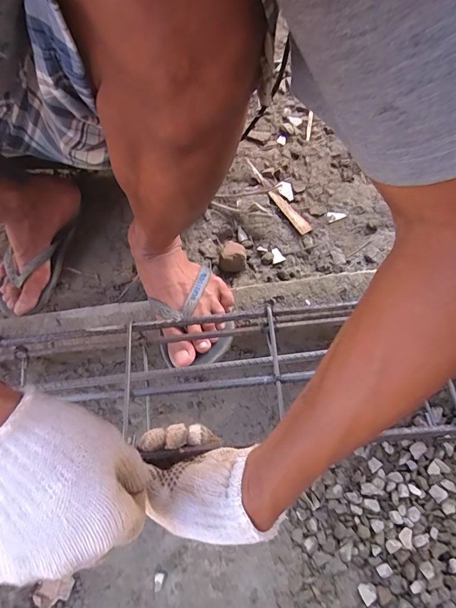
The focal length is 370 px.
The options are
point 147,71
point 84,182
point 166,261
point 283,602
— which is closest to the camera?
point 147,71

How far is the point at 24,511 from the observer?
8.00 inches

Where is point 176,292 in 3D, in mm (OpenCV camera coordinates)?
(-70, -16, 503)

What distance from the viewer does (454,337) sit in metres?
0.204

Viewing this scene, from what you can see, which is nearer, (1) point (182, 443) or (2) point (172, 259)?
(1) point (182, 443)

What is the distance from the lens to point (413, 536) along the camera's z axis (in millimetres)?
607

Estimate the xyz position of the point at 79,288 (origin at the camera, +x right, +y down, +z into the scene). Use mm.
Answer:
(-268, -28, 665)

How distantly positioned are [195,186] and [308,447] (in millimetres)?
216

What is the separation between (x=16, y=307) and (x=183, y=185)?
0.466 meters

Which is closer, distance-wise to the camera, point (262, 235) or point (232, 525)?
point (232, 525)

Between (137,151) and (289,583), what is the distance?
2.218 ft

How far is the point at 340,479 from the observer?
640mm

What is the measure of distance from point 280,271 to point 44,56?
19.09 inches

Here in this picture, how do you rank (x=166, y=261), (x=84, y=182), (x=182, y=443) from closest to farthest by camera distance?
(x=182, y=443) → (x=166, y=261) → (x=84, y=182)

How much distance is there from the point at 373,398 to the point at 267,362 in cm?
19.3

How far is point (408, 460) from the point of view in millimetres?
643

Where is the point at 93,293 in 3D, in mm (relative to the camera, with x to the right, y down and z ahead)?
(-241, -19, 661)

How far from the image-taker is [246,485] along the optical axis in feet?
0.908

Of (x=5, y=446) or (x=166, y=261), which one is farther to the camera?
(x=166, y=261)

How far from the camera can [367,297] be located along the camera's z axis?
9.13 inches

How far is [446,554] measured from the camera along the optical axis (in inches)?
23.61

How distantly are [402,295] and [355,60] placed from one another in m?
0.121

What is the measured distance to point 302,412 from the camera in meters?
0.265
